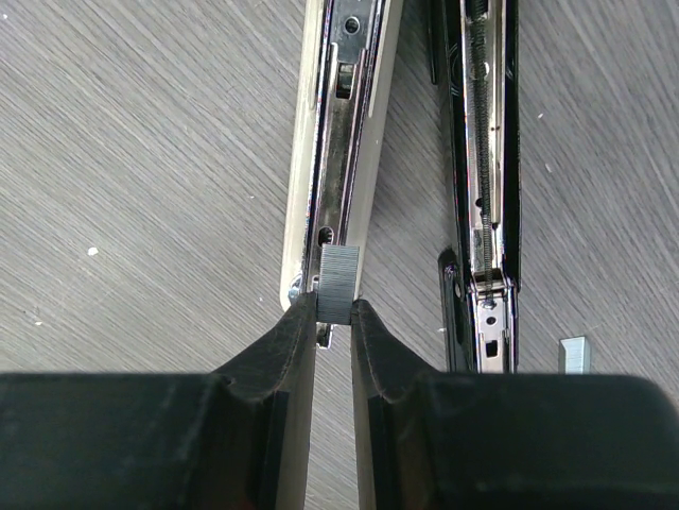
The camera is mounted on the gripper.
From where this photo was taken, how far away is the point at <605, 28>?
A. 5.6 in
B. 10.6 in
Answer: A
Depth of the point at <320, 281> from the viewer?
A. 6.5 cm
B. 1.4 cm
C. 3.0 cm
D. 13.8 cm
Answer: D
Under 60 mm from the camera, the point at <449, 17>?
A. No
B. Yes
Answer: A
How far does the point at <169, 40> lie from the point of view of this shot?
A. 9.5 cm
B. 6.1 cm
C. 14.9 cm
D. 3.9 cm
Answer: C
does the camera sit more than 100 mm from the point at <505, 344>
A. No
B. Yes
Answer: B
